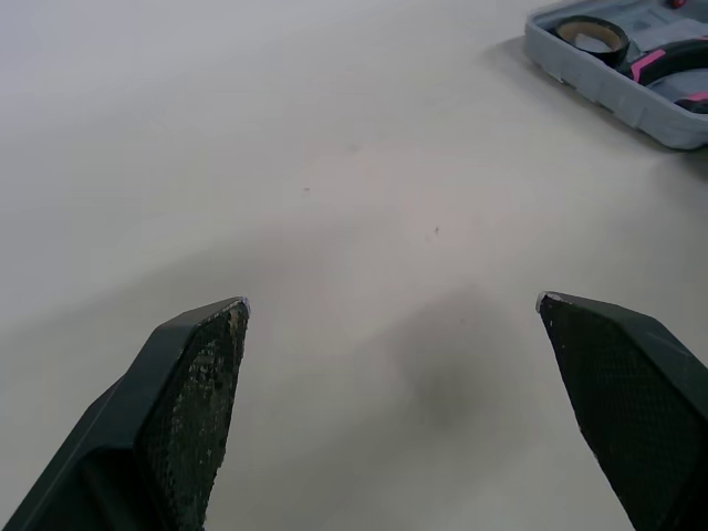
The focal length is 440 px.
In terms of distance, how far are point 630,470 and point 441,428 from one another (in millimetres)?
53

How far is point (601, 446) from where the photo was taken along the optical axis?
0.079m

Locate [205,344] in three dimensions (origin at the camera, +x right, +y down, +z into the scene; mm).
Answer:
(-26, 13, 75)

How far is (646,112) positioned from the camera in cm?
20.1

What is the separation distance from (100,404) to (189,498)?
0.78 inches

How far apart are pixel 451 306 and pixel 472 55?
0.588 ft

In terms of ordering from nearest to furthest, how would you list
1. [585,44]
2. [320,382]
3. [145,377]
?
[145,377]
[320,382]
[585,44]

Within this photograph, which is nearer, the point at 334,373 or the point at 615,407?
the point at 615,407

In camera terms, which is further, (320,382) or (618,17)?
(618,17)

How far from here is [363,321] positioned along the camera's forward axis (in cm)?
14.3

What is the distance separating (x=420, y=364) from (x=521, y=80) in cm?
18.4

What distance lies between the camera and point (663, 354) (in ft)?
0.217

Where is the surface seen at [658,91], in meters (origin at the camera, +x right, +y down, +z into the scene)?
(0.148, -0.089, 0.210)

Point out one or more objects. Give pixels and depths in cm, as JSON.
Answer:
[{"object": "case", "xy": [597, 89], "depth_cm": 21.8}]

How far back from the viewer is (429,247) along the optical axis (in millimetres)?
163

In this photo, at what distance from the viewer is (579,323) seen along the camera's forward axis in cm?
8.7

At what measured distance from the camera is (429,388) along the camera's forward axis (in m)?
0.127

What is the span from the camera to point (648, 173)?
188 millimetres
